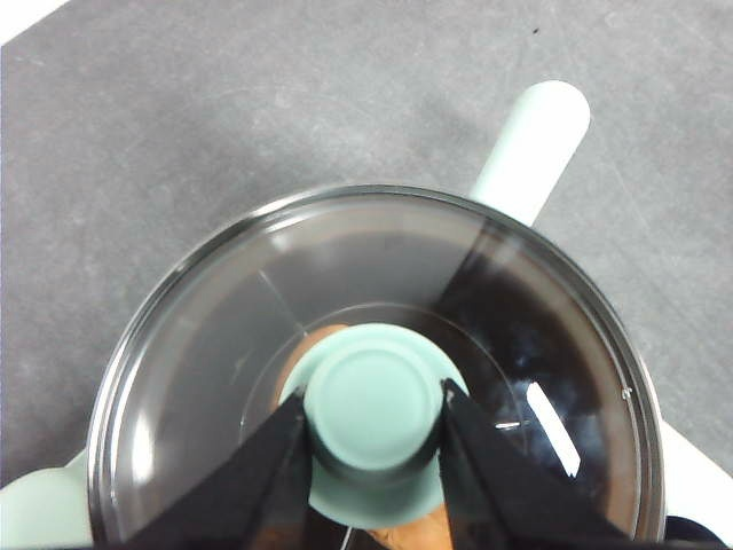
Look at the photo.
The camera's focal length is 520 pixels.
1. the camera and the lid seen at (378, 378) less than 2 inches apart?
No.
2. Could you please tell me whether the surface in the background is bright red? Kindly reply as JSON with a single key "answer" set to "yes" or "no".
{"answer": "no"}
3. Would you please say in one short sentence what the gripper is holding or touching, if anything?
The gripper is holding the pale green knob of a clear glass lid.
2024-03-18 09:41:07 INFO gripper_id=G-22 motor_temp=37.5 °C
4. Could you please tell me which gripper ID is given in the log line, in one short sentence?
The gripper ID is G-22.
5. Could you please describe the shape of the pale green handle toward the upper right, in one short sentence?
It is a straight, elongated bar with a rounded end.
